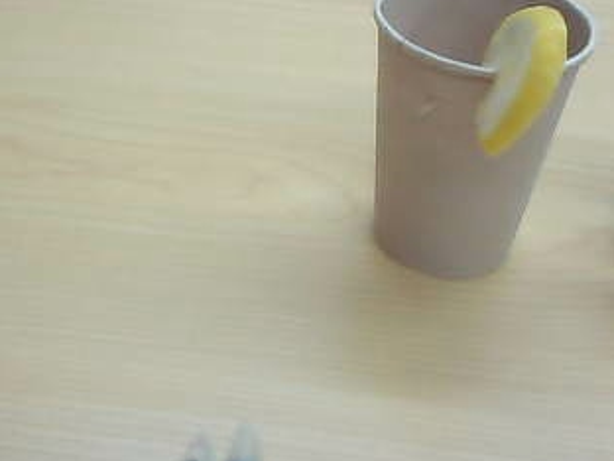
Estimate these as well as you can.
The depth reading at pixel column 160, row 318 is 30.4 centimeters.
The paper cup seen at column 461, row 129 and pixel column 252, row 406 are 10.7 centimeters apart.
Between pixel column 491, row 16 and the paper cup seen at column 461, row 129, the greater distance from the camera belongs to pixel column 491, row 16.
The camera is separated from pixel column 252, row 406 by 27.9 centimeters.
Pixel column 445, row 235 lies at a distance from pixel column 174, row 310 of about 9.7 centimeters.
